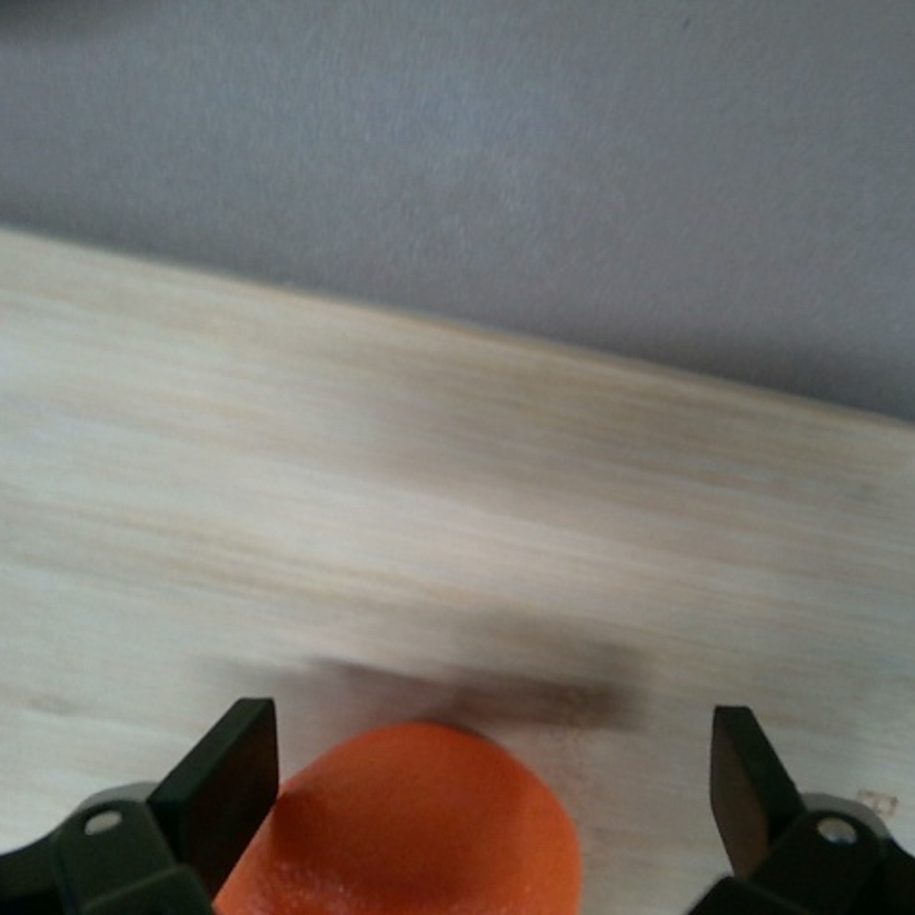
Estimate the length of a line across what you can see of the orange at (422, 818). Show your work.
Actual span ≈ 6.2 cm
Endpoints: (267, 818), (569, 818)
Span in the image = 569 − 267 = 302 px
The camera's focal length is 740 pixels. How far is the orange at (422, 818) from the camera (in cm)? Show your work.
Depth = focal length × actual span ÷ span in the image = 740 × 6.2 ÷ 302 = 15.2 cm
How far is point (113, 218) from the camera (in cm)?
15.9
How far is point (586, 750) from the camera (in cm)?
17.3
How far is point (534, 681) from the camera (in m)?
0.169
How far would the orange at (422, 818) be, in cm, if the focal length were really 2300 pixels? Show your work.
Depth = focal length × actual span ÷ span in the image = 2300 × 6.2 ÷ 302 = 47.2 cm
